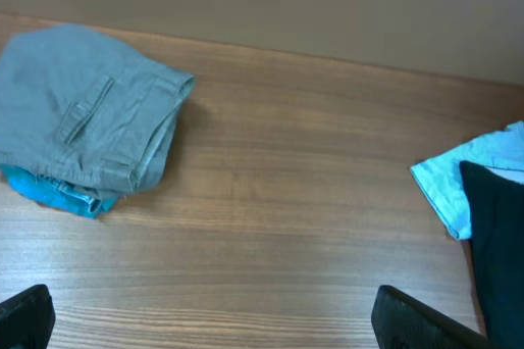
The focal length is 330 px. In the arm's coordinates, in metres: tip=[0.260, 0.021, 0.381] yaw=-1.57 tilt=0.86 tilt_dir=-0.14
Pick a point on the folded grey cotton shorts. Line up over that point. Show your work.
Folded grey cotton shorts: pixel (77, 121)
Spot straight below the gripper: (170, 317)
Offset right in the picture: about -0.146 m
Offset up in the picture: about 0.250 m
Picture right, in the arm's axes = (cos(yaw), sin(yaw)) = (cos(-1.57), sin(-1.57)) = (0.001, -1.000)
Picture up, in the arm's axes = (-sin(yaw), cos(yaw)) = (1.000, 0.001)
Move = offset right * picture right + offset up * picture up = -0.146 * (0.001, -1.000) + 0.250 * (1.000, 0.001) = (0.250, 0.146) m
New position = tip + move = (0.260, 0.021) + (0.250, 0.146) = (0.510, 0.167) m
Distance to move = sqrt(0.250^2 + 0.146^2) = 0.290 m
Lined up to begin with (within 0.02 m)? 0.290 >= 0.02, so no
